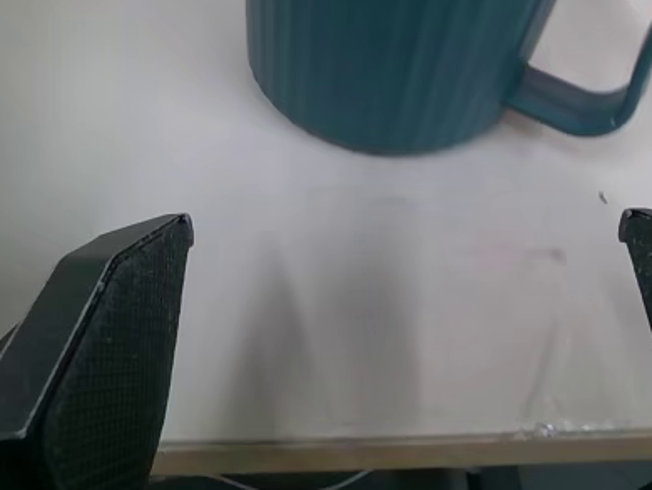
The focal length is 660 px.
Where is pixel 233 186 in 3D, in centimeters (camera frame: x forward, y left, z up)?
(14.8, 2.1, 1.3)

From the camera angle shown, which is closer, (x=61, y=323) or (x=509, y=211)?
(x=61, y=323)

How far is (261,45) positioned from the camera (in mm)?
150

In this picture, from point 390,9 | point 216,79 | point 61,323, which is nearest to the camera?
point 61,323

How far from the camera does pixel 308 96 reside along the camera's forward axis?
14.7 centimetres

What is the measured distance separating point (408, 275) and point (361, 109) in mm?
37

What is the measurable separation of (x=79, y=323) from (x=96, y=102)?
0.104 m

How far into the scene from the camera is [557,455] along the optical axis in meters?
0.129

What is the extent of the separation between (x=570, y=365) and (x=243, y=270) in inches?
2.74

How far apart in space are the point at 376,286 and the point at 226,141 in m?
0.050

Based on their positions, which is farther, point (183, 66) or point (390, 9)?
point (183, 66)

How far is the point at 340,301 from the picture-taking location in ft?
0.445

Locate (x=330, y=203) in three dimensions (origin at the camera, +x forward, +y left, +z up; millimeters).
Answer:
(149, -1, 10)

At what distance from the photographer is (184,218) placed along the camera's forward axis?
0.104 metres

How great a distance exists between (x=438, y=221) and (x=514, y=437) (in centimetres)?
4.9

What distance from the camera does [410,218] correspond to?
0.491 ft

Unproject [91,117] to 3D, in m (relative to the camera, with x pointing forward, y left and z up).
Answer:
(0.154, 0.055, 0.030)

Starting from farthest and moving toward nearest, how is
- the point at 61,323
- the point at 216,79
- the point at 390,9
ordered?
the point at 216,79 > the point at 390,9 > the point at 61,323

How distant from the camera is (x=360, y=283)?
0.455ft

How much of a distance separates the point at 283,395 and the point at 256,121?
69 millimetres

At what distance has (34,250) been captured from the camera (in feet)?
0.441

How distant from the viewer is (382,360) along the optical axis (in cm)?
13.0
